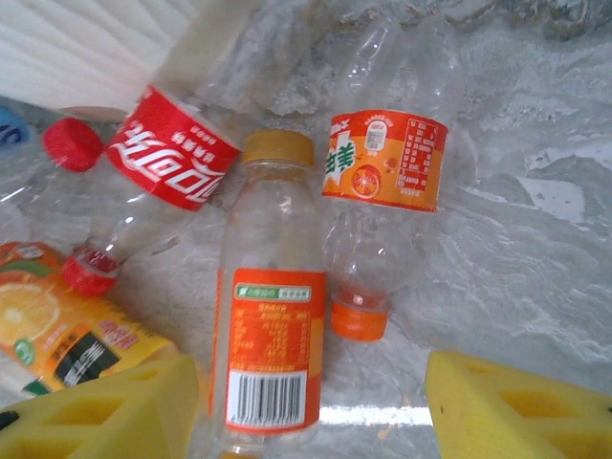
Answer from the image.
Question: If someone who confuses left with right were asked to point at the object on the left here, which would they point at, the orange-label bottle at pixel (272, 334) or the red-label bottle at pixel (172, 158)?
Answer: the orange-label bottle

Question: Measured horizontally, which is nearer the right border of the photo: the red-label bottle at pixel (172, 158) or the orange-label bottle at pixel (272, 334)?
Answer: the orange-label bottle

